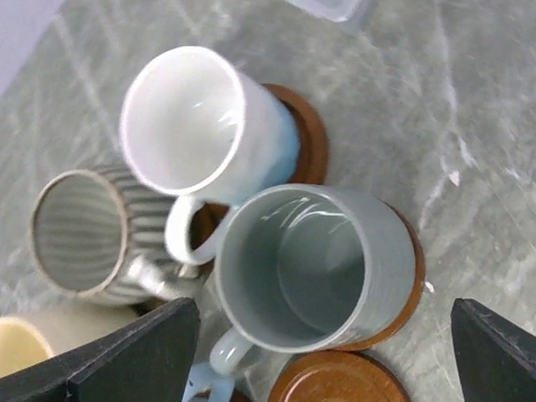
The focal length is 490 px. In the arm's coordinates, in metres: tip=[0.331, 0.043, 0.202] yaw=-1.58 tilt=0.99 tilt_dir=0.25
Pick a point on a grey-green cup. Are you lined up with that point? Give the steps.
Grey-green cup: pixel (315, 265)
Where the gripper would land if lowered straight down: (441, 295)
Offset right in the image ≈ -0.086 m
Offset up in the image ≈ 0.021 m
Image right, in the arm's axes = (cos(yaw), sin(yaw)) = (cos(-1.58), sin(-1.58)) = (-0.009, -1.000)
Image up, in the arm's axes = (-sin(yaw), cos(yaw)) = (1.000, -0.009)
Move = offset right × image right + offset up × image up = -0.086 × (-0.009, -1.000) + 0.021 × (1.000, -0.009) = (0.022, 0.086) m
Target = tip + move = (0.331, 0.043) + (0.022, 0.086) = (0.353, 0.129) m
Distance to move = √(0.022² + 0.086²) = 0.089 m
Lined up (within 0.02 m)? 0.089 ≥ 0.02, so no
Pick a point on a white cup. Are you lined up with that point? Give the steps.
White cup: pixel (209, 130)
Where the gripper would land if lowered straight down: (441, 295)
Offset right in the image ≈ -0.154 m
Offset up in the image ≈ 0.118 m
Image right, in the arm's axes = (cos(yaw), sin(yaw)) = (cos(-1.58), sin(-1.58)) = (-0.009, -1.000)
Image up, in the arm's axes = (-sin(yaw), cos(yaw)) = (1.000, -0.009)
Move = offset right × image right + offset up × image up = -0.154 × (-0.009, -1.000) + 0.118 × (1.000, -0.009) = (0.119, 0.153) m
Target = tip + move = (0.331, 0.043) + (0.119, 0.153) = (0.450, 0.196) m
Distance to move = √(0.119² + 0.153²) = 0.194 m
Lined up (within 0.02 m)? 0.194 ≥ 0.02, so no
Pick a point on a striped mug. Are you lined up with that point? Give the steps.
Striped mug: pixel (99, 215)
Where the gripper would land if lowered straight down: (441, 295)
Offset right in the image ≈ -0.241 m
Offset up in the image ≈ 0.060 m
Image right, in the arm's axes = (cos(yaw), sin(yaw)) = (cos(-1.58), sin(-1.58)) = (-0.009, -1.000)
Image up, in the arm's axes = (-sin(yaw), cos(yaw)) = (1.000, -0.009)
Move = offset right × image right + offset up × image up = -0.241 × (-0.009, -1.000) + 0.060 × (1.000, -0.009) = (0.062, 0.240) m
Target = tip + move = (0.331, 0.043) + (0.062, 0.240) = (0.393, 0.283) m
Distance to move = √(0.062² + 0.240²) = 0.248 m
Lined up (within 0.02 m)? 0.248 ≥ 0.02, so no
